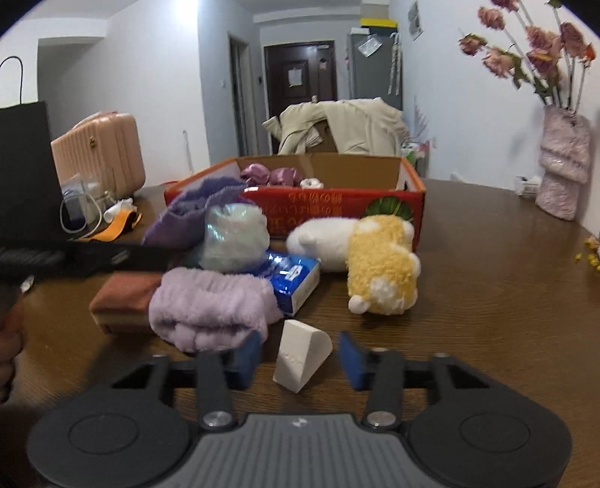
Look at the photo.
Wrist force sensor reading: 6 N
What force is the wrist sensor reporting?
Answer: The wrist sensor is reporting a force of 6 N.
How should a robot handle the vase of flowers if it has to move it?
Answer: Hold the vase upright and move slowly.
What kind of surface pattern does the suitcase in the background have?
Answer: The suitcase has a pattern of raised parallel ridges.
Compare the depth of the white foam wedge at 302,355 and the point at 533,259. Which is farther?
Answer: The point at 533,259
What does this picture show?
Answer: A gripper reaches towards a small white block on a brown table cluttered with soft cloths, a plush toy and an open red box, with a room behind.
Which one's nearer, the brown wooden worktop at 488,300 or the point at 407,195?
Answer: The brown wooden worktop at 488,300
